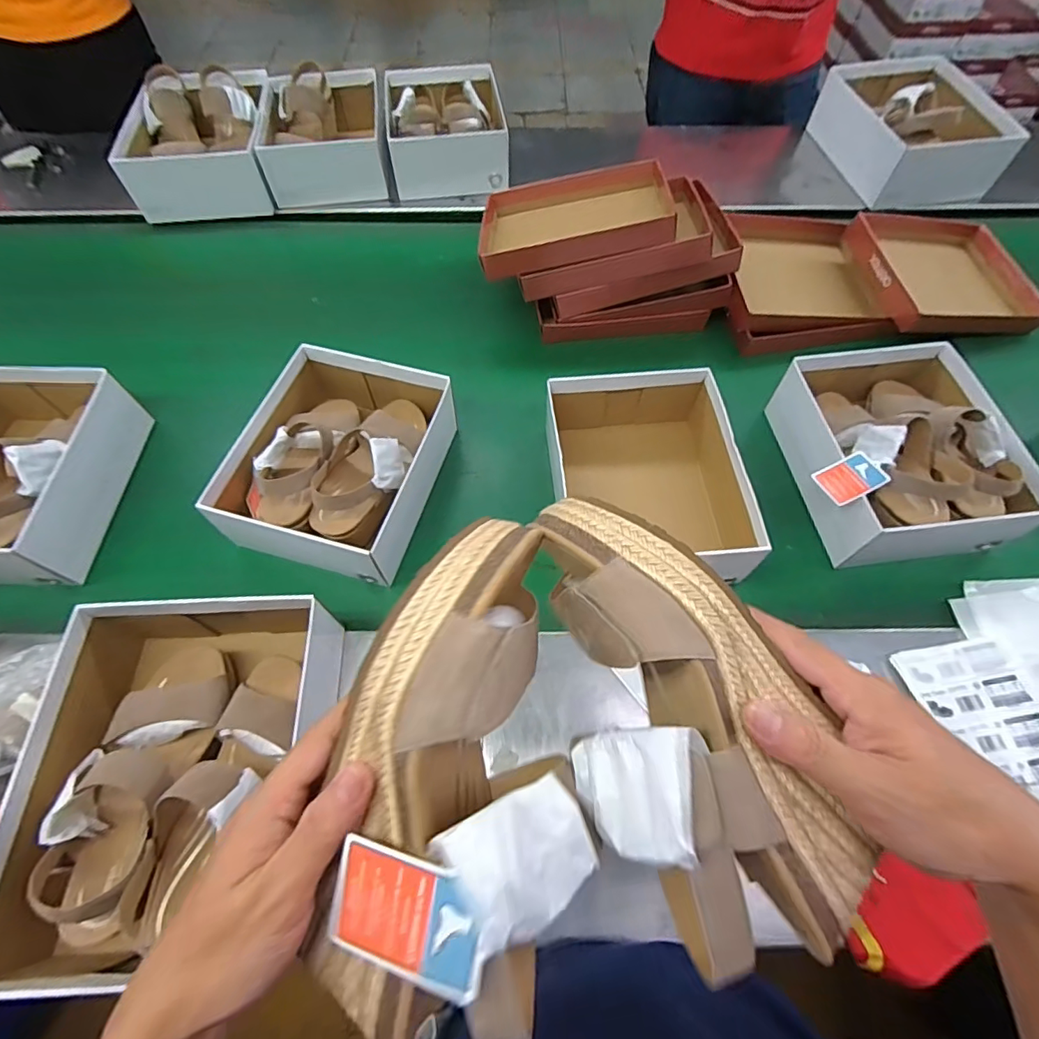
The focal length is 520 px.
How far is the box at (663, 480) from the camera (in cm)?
67.6
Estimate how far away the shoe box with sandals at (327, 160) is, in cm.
101.9
